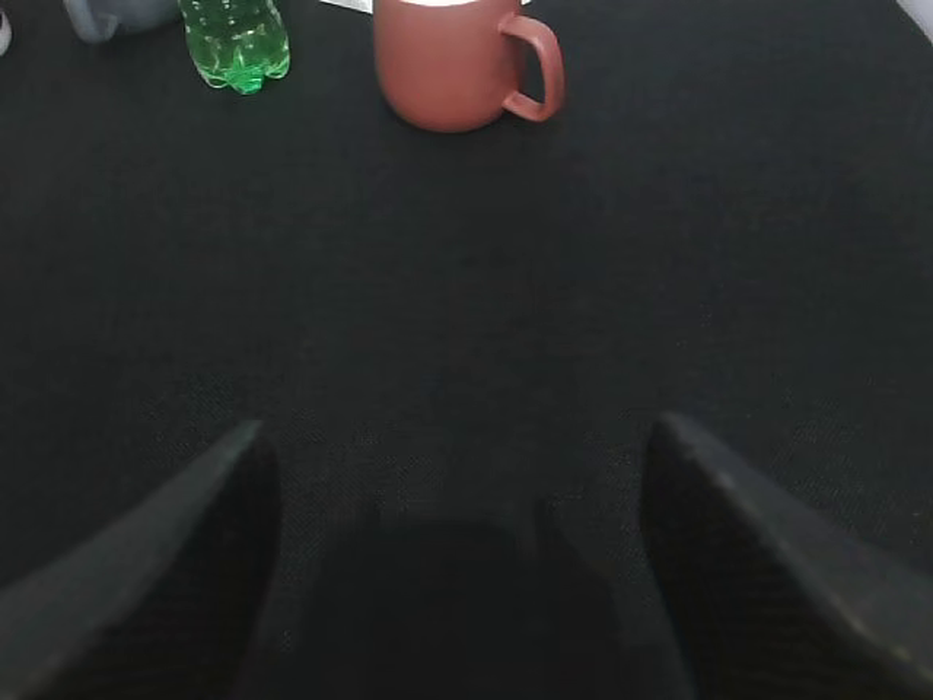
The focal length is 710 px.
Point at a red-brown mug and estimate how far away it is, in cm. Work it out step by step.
Location: (454, 64)
Opposite edges: (375, 66), (563, 66)
Span in pixels = 563 - 375 = 188 px
Actual span ~ 9.1 cm
Distance from the camera = focal length * actual span / span in pixels = 710 * 9.1 / 188 = 34.4 cm
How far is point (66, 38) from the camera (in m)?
0.410
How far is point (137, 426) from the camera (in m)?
0.266
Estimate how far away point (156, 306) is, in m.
0.297
